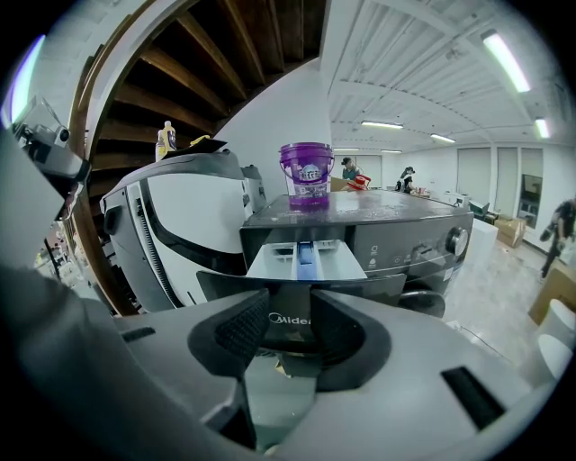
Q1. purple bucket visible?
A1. yep

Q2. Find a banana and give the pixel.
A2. not in frame

